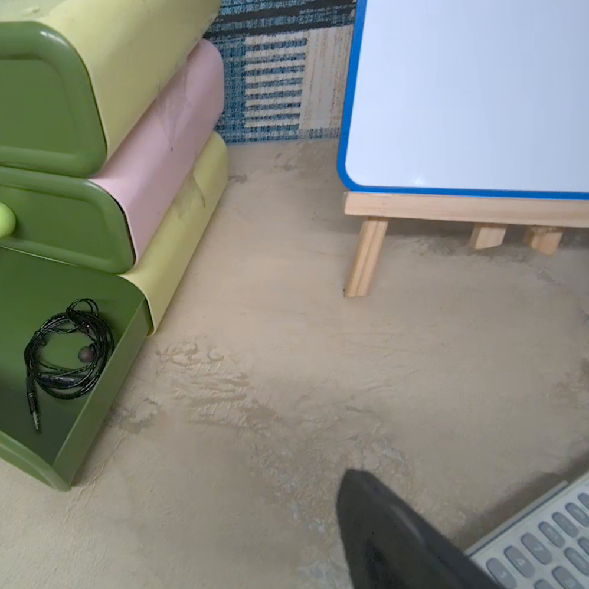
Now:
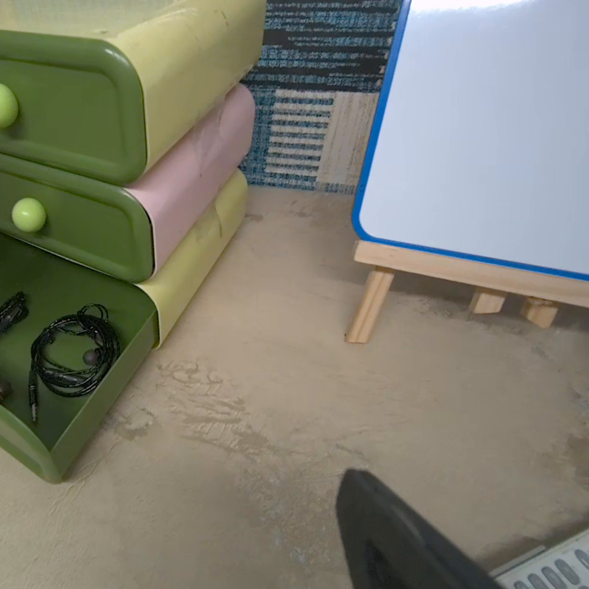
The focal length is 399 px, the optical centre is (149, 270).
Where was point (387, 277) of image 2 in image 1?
[381, 225]
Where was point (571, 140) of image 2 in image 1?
[566, 49]
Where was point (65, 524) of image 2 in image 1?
[81, 530]
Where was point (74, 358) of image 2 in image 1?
[69, 358]
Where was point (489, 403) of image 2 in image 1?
[498, 339]
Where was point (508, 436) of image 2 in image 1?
[520, 370]
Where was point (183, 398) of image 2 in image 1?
[185, 382]
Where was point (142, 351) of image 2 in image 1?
[137, 340]
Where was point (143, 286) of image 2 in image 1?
[127, 276]
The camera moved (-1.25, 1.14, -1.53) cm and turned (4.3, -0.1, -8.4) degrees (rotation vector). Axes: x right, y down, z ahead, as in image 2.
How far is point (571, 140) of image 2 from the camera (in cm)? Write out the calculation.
Same point in image 1: (566, 49)
Lens distortion: small, but non-square pixels can throw off triangulation
Depth by eye ≈ 24.6 cm
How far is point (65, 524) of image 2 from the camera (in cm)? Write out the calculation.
Same point in image 1: (81, 530)
Lens distortion: small, but non-square pixels can throw off triangulation
Depth by eye ≈ 25.3 cm
